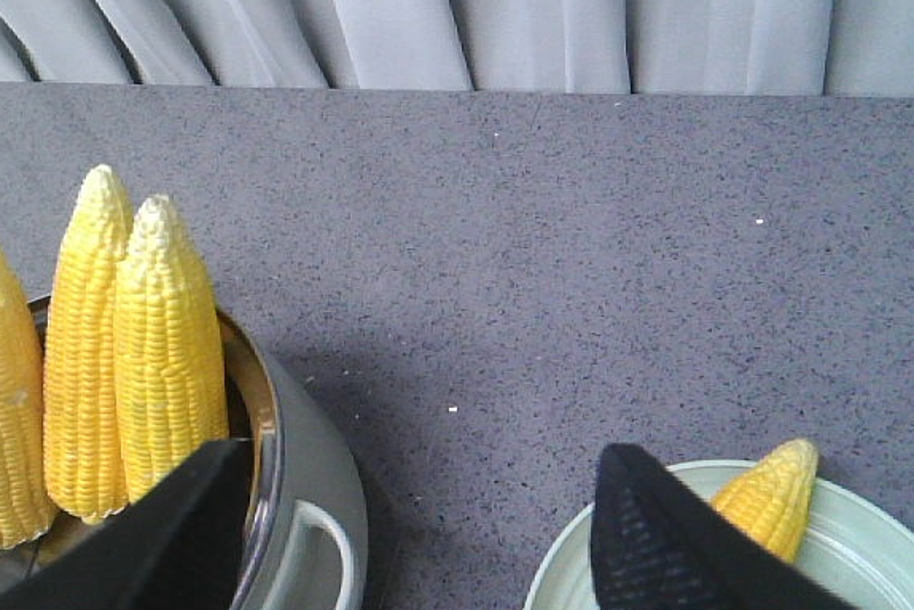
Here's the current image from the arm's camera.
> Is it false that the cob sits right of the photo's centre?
yes
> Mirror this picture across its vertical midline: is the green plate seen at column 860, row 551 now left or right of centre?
left
